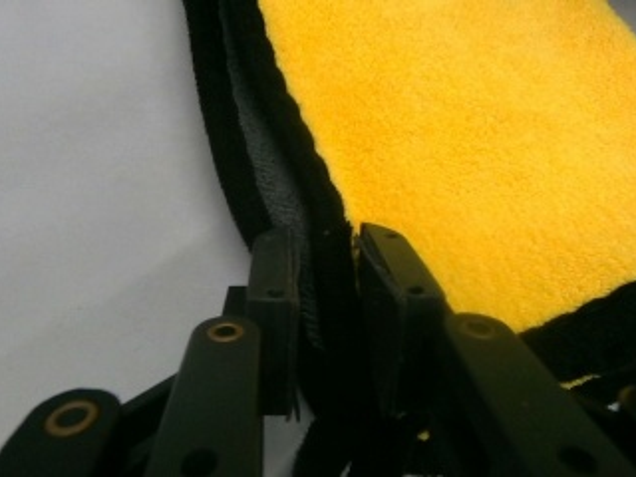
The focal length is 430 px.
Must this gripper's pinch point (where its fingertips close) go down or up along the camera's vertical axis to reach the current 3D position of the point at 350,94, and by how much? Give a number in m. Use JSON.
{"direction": "up", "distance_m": 0.054}

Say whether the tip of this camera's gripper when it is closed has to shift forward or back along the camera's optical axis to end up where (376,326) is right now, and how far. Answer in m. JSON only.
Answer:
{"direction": "back", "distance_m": 0.030}

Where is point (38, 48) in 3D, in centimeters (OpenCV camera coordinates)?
(-8.9, -6.1, 13.0)

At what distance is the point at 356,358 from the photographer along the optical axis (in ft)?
0.296

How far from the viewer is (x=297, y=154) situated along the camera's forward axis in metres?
0.109

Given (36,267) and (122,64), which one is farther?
(122,64)

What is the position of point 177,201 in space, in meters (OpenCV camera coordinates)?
(-0.040, -0.011, 0.121)

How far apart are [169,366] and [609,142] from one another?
14.8 cm

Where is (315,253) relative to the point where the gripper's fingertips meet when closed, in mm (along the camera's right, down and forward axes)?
(-1, -4, -16)

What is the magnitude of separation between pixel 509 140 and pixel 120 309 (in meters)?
0.127

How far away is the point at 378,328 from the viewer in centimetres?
8.4

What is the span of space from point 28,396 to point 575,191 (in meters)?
0.160

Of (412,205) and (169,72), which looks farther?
(169,72)

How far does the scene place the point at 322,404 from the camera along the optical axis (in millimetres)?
88

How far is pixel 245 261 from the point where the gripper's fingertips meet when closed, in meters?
0.020

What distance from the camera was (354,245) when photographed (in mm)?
101

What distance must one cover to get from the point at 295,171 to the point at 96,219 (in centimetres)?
5.7

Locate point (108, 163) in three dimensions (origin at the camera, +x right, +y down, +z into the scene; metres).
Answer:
(-0.061, -0.022, 0.121)

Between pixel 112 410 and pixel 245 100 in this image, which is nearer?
pixel 112 410

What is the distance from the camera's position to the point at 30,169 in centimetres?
11.5

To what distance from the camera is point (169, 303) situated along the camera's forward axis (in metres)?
0.110

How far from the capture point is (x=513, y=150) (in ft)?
0.463

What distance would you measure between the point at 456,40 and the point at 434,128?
0.135 feet

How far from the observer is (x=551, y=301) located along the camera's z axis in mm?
105

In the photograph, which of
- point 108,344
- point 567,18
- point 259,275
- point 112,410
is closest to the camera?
point 112,410

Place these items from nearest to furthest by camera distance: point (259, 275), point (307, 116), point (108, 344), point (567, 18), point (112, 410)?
1. point (112, 410)
2. point (259, 275)
3. point (108, 344)
4. point (307, 116)
5. point (567, 18)

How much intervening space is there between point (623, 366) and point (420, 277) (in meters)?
0.055
